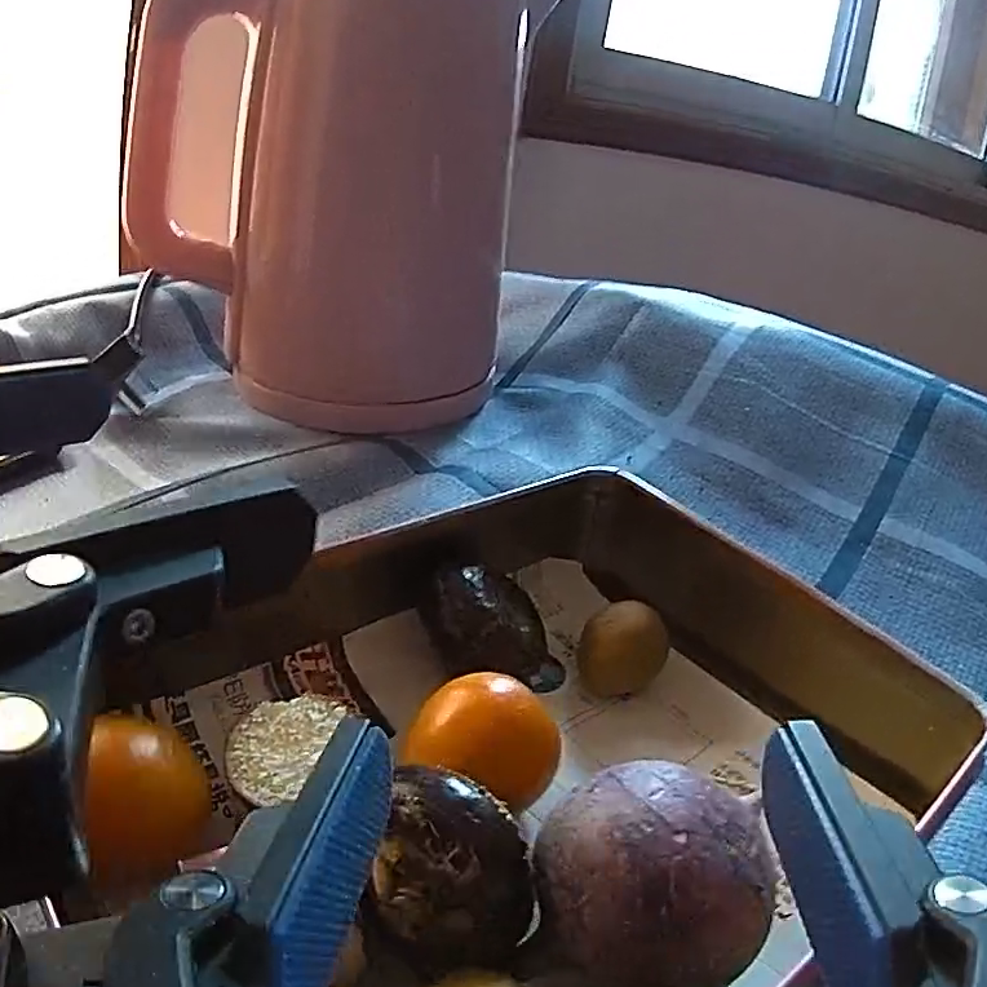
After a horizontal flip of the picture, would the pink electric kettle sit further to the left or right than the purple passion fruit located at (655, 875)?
right
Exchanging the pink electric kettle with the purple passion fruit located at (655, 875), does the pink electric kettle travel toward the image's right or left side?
right
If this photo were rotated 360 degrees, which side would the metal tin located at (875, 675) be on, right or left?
right
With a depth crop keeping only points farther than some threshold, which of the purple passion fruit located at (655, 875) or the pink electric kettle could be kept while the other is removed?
the pink electric kettle
